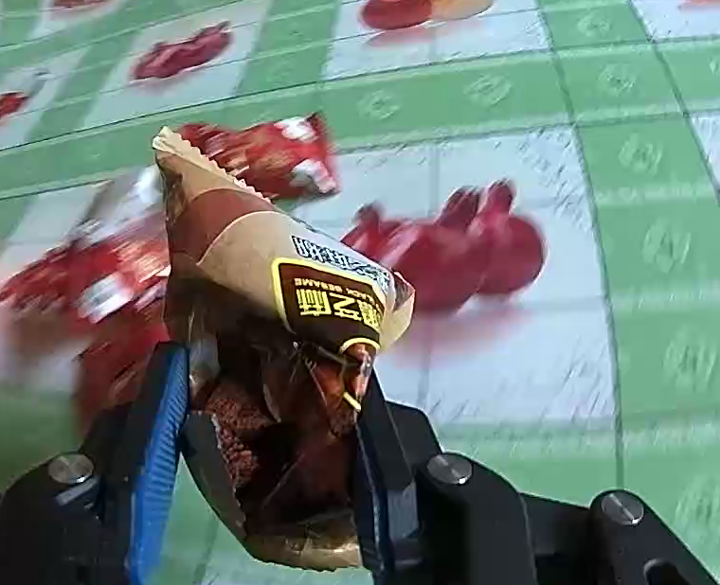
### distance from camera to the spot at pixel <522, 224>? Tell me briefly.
It's roughly 229 millimeters from the lens.

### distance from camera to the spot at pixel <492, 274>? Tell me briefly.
It's roughly 221 millimeters from the lens.

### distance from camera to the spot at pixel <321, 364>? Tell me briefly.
It's roughly 105 millimeters from the lens.

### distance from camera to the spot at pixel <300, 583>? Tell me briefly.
It's roughly 173 millimeters from the lens.

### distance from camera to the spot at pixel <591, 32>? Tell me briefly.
It's roughly 282 millimeters from the lens.

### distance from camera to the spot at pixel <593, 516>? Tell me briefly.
It's roughly 74 millimeters from the lens.

